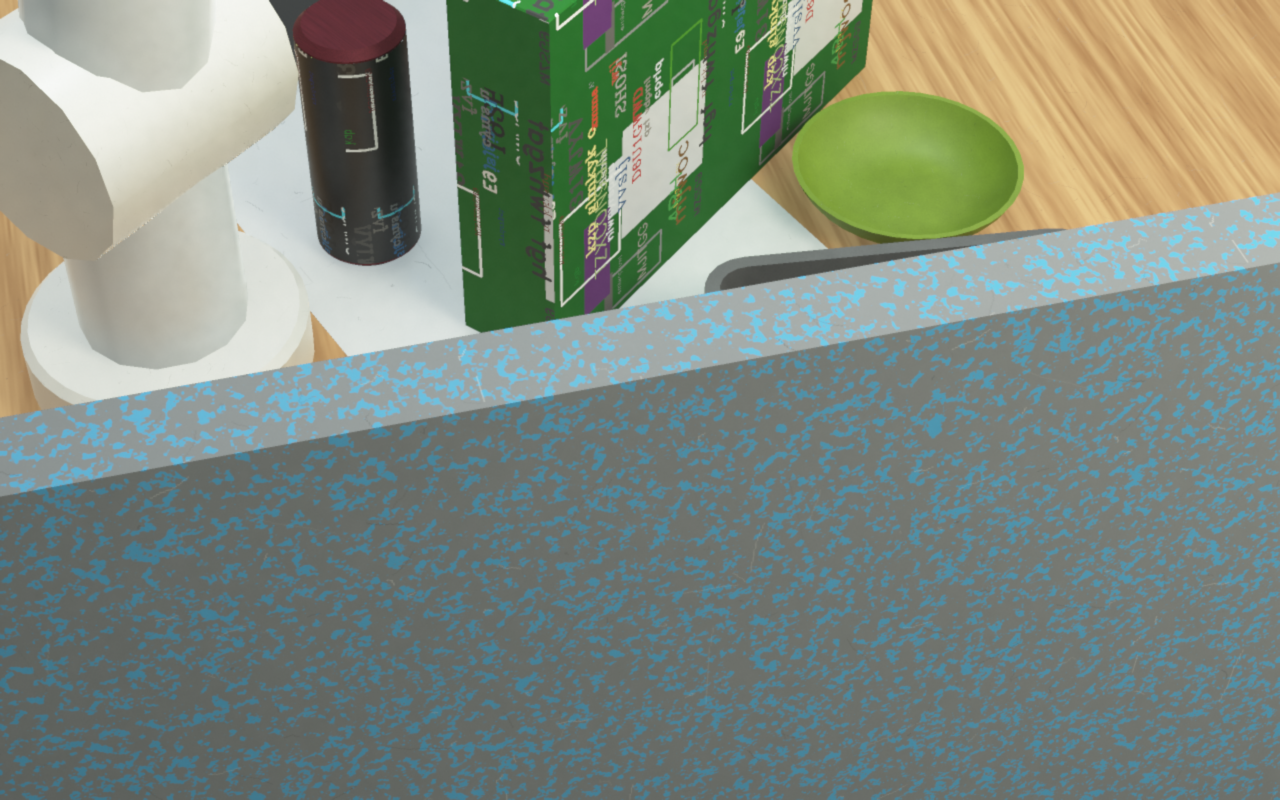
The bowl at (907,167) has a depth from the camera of 1141 millimeters.
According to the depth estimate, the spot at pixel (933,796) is 546 millimeters from the camera.
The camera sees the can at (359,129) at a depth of 1019 millimeters.
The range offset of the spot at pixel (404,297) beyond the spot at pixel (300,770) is 603 millimeters.
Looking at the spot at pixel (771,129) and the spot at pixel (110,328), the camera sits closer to the spot at pixel (110,328).
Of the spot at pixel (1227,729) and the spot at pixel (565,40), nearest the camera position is the spot at pixel (1227,729).
